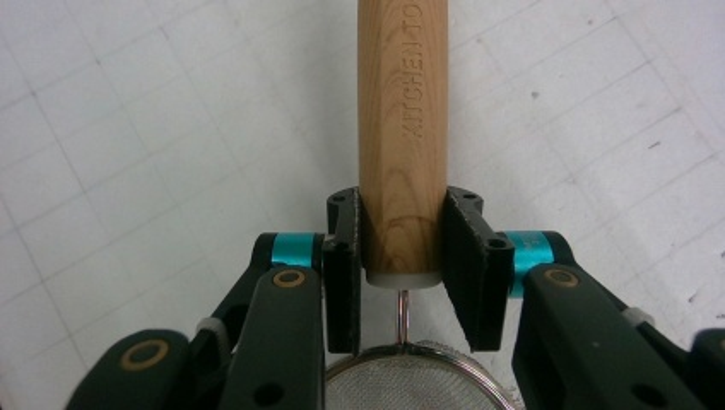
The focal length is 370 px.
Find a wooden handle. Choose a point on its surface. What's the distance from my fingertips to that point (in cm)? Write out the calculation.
Where the fingertips would meet: pixel (391, 233), depth ~ 11.2 cm
Wooden handle: pixel (400, 24), depth ~ 9.0 cm
Forward = object depth - fingertip depth = 9.0 - 11.2 = -2.2 cm
Right of the fingertips ~ 0.1 cm
Down from the fingertips ~ -5.2 cm
Distance = sqrt(forward**2 + right**2 + down**2) = sqrt((-2.2)**2 + 0.1**2 + (-5.2)**2) = 5.6 cm
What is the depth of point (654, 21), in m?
0.136
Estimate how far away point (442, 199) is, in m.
0.095
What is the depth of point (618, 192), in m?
0.128
